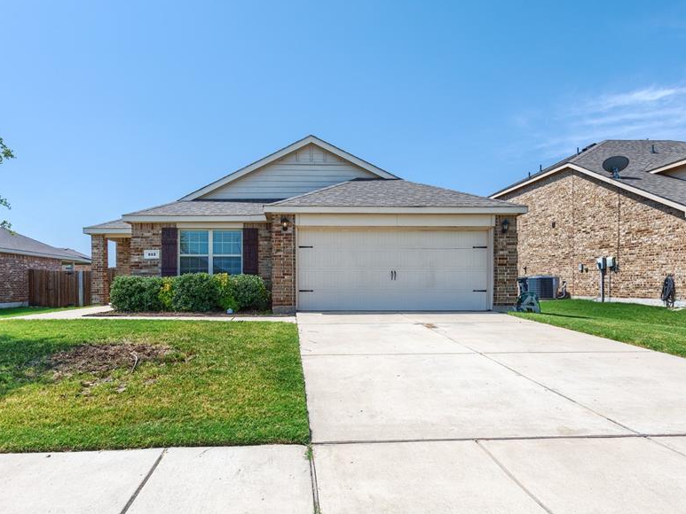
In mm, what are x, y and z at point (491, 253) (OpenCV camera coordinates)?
(3987, -115, 11370)

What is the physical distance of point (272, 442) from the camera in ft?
10.8

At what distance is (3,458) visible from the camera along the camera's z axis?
2904mm

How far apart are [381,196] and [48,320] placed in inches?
354

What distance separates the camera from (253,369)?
5.04 m

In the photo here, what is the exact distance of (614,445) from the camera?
3.43 metres

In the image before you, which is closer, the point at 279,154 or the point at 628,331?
the point at 628,331

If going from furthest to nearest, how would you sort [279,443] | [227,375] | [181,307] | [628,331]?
[181,307] → [628,331] → [227,375] → [279,443]

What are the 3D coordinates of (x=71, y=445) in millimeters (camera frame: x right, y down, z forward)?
(-2238, 1548, 3110)

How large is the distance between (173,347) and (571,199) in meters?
18.4

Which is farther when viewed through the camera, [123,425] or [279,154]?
[279,154]

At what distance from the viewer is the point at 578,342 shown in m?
7.25

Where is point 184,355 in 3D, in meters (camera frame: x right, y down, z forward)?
(-2.24, 1.38, 5.44)

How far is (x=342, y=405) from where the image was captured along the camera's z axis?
13.5 ft

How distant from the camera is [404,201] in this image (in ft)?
37.2

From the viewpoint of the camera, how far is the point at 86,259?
2251 cm

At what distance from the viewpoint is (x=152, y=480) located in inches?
105

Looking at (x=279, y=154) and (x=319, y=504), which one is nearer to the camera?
(x=319, y=504)

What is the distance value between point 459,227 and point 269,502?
9721 mm

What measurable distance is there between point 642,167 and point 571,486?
2002 centimetres

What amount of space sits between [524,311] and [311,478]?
10.2 meters

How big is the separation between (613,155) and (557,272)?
5924 mm

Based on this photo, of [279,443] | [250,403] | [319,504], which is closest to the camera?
[319,504]
